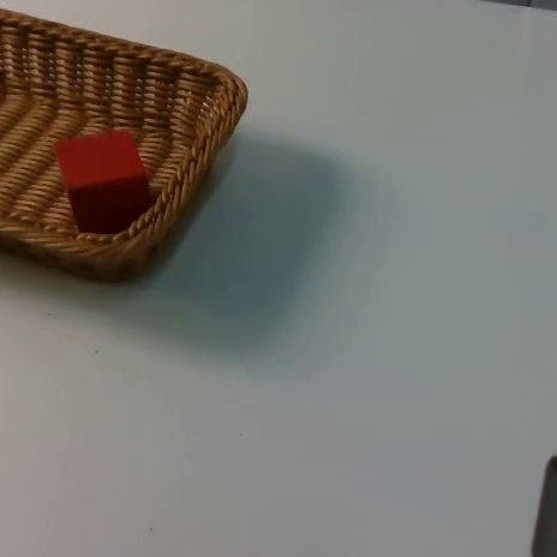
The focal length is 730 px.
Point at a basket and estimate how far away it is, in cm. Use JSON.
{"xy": [22, 83], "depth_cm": 57.8}
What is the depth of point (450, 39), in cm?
67.4
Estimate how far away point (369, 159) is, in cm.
56.4
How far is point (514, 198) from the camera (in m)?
0.543
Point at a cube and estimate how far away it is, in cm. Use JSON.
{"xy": [102, 167], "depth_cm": 47.6}
